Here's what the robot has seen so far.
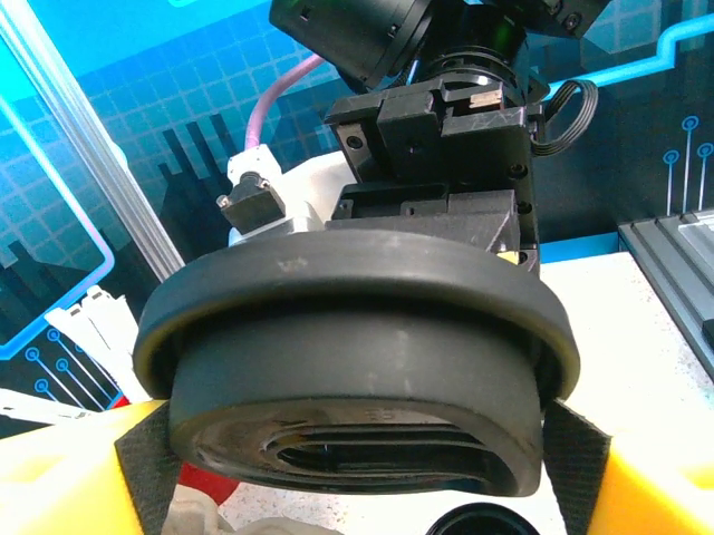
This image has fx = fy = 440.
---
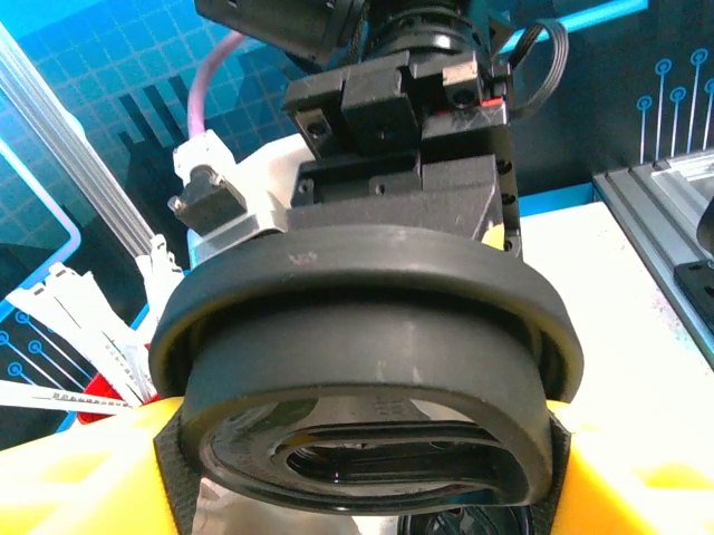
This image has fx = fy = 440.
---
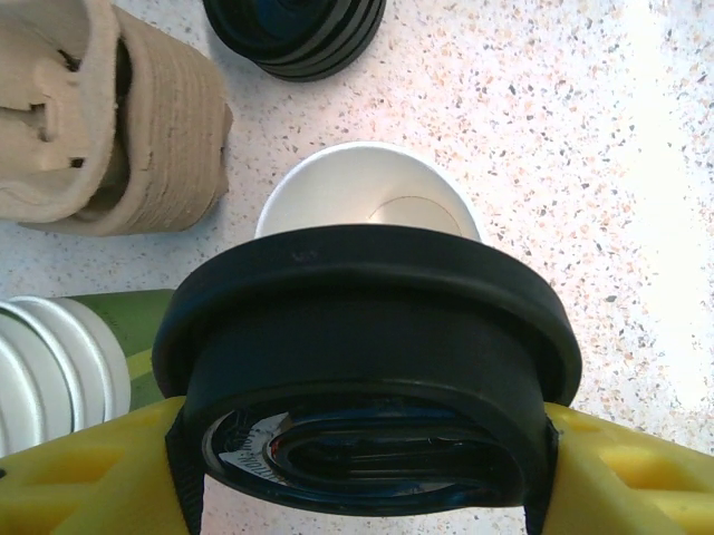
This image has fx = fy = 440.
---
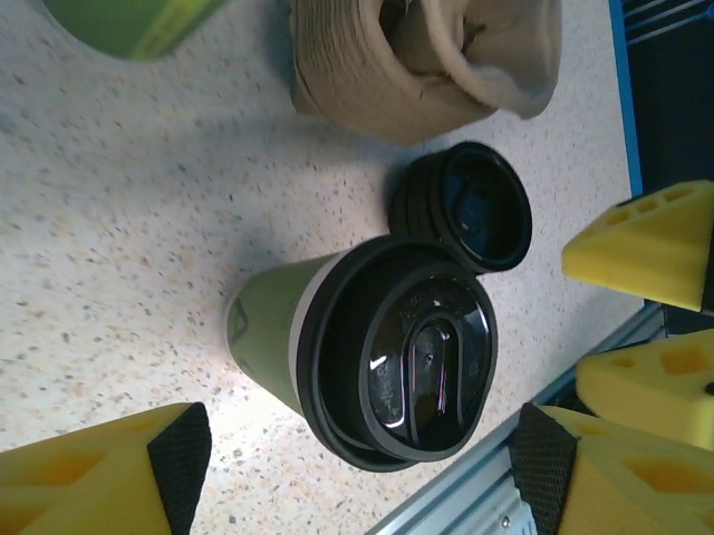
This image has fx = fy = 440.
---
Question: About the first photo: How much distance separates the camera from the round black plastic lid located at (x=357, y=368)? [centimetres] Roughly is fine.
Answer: The distance between the camera and the round black plastic lid located at (x=357, y=368) comes out to 6cm.

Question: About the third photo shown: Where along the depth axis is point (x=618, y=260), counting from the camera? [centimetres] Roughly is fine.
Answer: The estimated depth of point (x=618, y=260) from the camera is 23cm.

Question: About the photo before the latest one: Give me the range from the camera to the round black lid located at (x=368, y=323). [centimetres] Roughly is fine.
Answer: The depth of the round black lid located at (x=368, y=323) is 7cm.

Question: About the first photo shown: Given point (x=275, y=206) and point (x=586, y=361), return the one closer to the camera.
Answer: In the depth comparison of point (x=275, y=206) and point (x=586, y=361), the closer one is point (x=275, y=206).

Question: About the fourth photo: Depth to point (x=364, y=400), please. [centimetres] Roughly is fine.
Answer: Looking through the camera, point (x=364, y=400) is about 13cm away.

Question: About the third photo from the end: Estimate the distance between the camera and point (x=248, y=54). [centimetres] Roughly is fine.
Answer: The estimated depth of point (x=248, y=54) from the camera is 56cm.

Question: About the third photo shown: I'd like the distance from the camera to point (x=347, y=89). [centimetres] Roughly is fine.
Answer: From the lens, point (x=347, y=89) is about 26cm away.

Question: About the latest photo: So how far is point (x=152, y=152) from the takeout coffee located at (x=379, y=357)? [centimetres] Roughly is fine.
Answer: The distance from point (x=152, y=152) to the takeout coffee located at (x=379, y=357) is 16cm.

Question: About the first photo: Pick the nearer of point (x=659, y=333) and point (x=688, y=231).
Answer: Of point (x=659, y=333) and point (x=688, y=231), nearest the camera position is point (x=659, y=333).

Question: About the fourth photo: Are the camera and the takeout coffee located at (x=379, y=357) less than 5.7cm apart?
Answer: no

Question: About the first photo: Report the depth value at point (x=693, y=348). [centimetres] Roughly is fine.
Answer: The distance between the camera and point (x=693, y=348) comes out to 41cm.

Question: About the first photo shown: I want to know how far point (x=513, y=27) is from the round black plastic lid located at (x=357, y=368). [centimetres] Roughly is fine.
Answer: Straight-line distance, point (x=513, y=27) to the round black plastic lid located at (x=357, y=368): 20cm.

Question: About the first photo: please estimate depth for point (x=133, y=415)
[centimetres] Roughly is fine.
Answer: The distance between the lens and point (x=133, y=415) is 8cm.

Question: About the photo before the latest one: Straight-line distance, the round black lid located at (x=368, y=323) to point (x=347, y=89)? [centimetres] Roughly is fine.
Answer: The round black lid located at (x=368, y=323) and point (x=347, y=89) are 22cm apart.

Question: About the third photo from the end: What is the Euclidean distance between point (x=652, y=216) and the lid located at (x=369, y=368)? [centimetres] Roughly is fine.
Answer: Measured point to point, point (x=652, y=216) and the lid located at (x=369, y=368) are 57cm apart.

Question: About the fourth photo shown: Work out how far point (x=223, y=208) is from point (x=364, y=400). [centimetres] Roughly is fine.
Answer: Point (x=364, y=400) lies at a distance from point (x=223, y=208) of about 15cm.

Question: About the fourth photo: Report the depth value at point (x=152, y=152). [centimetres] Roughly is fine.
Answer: The image puts point (x=152, y=152) at a depth of 22cm.

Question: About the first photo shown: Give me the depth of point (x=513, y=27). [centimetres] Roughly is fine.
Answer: In camera coordinates, point (x=513, y=27) has a depth of 20cm.

